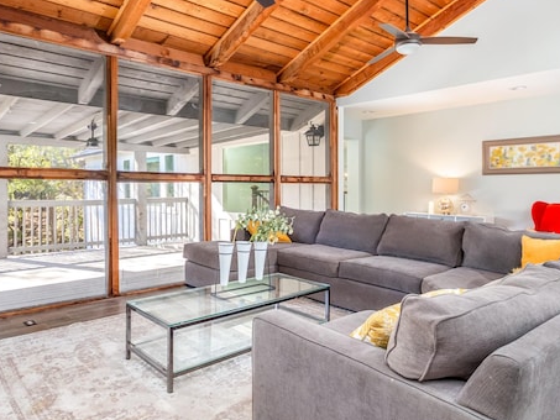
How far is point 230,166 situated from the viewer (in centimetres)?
559

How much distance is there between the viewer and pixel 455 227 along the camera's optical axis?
3859mm

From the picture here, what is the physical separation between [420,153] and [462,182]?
86 cm

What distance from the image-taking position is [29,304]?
151 inches

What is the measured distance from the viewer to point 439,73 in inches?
222

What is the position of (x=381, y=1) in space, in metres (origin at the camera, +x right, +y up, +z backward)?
(1.14, 2.35, -4.65)

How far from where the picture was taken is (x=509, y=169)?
6.26m

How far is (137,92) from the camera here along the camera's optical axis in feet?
14.9

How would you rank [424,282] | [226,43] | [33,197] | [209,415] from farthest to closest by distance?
[226,43]
[33,197]
[424,282]
[209,415]

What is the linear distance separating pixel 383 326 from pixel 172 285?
3636 millimetres

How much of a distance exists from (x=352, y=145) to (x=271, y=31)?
3.49 m

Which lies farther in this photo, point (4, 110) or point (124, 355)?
point (4, 110)

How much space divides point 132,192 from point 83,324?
5.46 feet

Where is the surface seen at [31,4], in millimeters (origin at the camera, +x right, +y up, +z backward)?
(-2263, 1874, -3597)

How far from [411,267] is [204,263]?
2.03 m

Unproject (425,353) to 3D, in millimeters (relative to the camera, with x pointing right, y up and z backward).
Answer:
(403, -399, -1192)

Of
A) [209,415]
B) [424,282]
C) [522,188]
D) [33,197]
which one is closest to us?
[209,415]

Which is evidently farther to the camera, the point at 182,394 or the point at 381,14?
the point at 381,14

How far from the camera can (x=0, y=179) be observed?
3.70 m

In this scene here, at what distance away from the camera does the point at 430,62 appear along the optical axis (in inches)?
225

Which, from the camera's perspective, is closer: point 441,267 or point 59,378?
point 59,378

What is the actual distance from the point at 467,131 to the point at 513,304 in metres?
6.00

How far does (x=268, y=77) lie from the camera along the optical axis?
5878 millimetres
